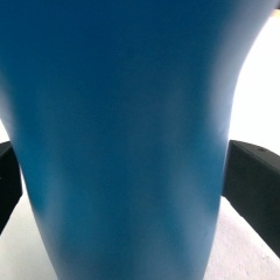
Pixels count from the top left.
How far is pixel (126, 224) away from pixel (267, 214)?
a: 19.1 cm
b: 39.3 cm
c: 9.3 cm
d: 4.5 cm
-> d
Tell me how far into the scene pixel (267, 214) sits, measured from the camera.
a: 5.6 cm
b: 8.4 cm
-> b
closest to cam between pixel (126, 224) and pixel (246, 133)?
a: pixel (126, 224)
b: pixel (246, 133)
-> a
distance from camera to pixel (270, 69)?
a: 41.9 cm
b: 27.4 cm
-> b
How far from pixel (262, 220) is pixel (116, 184)?
a: 9.6 cm
b: 5.3 cm
-> b
i need the depth for pixel (116, 184)
a: 3.9 cm
b: 6.0 cm
-> b
what depth is pixel (273, 240) at
a: 8.3 cm
b: 17.0 cm
-> a
What distance separates pixel (262, 220) from the camera?
a: 5.1 cm
b: 3.0 cm
c: 8.6 cm
-> c
